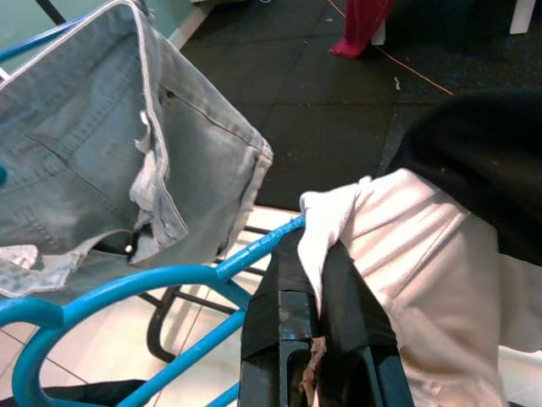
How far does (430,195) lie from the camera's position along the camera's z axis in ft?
0.415

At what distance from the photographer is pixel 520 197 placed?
0.113m

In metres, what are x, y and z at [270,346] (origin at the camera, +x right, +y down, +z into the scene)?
(0.000, 0.026, 0.061)

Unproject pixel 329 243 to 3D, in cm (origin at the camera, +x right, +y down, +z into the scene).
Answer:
(1.4, 1.1, 8.2)

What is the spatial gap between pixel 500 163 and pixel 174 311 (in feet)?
2.926

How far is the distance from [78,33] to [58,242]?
0.177 m

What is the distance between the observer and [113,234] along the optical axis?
0.342 m

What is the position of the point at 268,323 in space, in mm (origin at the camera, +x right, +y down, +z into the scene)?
(-1, 23, 64)

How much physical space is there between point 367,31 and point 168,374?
3.887 ft

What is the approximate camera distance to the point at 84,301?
9.6 cm

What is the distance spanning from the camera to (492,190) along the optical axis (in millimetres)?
119

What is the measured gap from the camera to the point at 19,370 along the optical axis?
0.107 metres

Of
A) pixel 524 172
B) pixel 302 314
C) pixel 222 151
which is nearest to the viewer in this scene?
pixel 302 314

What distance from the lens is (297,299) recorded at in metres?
0.067

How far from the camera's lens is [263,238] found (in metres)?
0.103

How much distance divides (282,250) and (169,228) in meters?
0.225

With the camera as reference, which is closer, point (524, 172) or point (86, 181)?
point (524, 172)

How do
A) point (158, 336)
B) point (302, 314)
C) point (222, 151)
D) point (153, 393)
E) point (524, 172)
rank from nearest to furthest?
point (302, 314) → point (524, 172) → point (153, 393) → point (222, 151) → point (158, 336)

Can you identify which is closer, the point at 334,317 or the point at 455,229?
the point at 334,317

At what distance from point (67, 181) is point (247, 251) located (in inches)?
9.61

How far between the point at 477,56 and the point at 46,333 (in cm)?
123.7

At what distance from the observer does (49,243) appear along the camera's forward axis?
298 mm

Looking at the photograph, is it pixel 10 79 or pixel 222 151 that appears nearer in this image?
pixel 10 79
